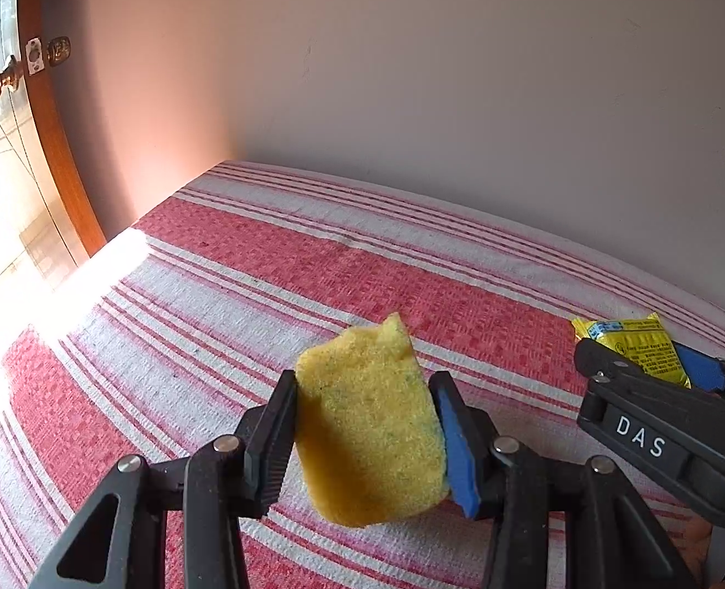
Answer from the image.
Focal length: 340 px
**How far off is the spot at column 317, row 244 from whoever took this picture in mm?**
It's about 224mm away.

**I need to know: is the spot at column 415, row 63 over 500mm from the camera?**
No

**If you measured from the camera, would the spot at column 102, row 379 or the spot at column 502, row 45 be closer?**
the spot at column 102, row 379

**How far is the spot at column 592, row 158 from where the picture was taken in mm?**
About 198mm from the camera.

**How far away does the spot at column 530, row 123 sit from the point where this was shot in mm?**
It's about 207mm away.

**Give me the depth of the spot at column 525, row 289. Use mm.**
I'd say 198mm.

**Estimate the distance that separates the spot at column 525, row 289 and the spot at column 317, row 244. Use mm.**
I get 140mm.

